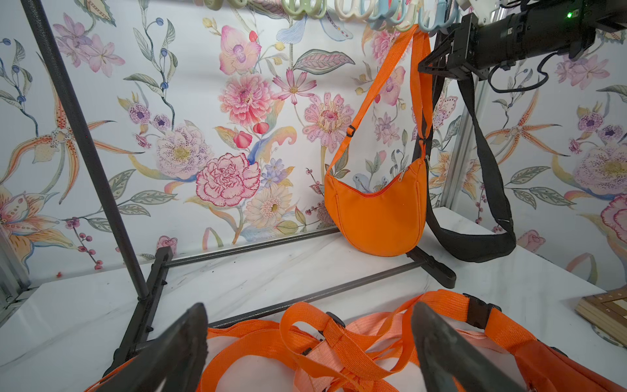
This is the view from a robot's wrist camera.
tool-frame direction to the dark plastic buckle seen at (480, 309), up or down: down
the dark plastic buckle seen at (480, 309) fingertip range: 388 mm
